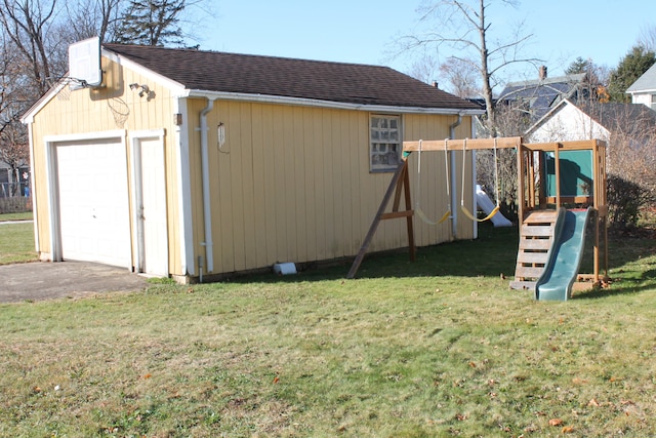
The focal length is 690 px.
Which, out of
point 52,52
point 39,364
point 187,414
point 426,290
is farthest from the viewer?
point 52,52

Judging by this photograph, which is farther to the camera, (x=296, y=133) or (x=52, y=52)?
(x=52, y=52)

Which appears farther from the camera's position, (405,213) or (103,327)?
(405,213)

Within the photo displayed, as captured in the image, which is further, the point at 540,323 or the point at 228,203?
the point at 228,203

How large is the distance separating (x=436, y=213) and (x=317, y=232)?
337 centimetres

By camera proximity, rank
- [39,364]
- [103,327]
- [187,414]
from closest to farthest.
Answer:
[187,414] → [39,364] → [103,327]

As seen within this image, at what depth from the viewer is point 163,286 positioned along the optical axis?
380 inches

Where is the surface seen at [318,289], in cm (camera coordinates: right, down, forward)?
(-13, 96, 938)

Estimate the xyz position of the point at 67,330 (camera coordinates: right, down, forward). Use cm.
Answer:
(-270, 116, 718)

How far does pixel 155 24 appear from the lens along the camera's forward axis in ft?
117

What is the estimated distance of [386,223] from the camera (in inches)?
503

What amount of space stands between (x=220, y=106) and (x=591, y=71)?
952 inches

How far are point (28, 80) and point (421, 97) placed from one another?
83.4 ft

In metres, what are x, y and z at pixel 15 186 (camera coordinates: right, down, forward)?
(-16.22, -1.70, 36.06)

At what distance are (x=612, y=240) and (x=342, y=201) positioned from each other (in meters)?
5.66

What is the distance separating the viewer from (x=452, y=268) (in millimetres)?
10969

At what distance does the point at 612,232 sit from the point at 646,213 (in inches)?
74.9

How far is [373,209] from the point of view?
1255cm

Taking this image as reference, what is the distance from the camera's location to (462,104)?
46.6 ft

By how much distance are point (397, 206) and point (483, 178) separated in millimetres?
8625

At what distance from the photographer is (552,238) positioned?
8797 millimetres

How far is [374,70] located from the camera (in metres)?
15.2

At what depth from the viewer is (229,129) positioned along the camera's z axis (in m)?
10.2
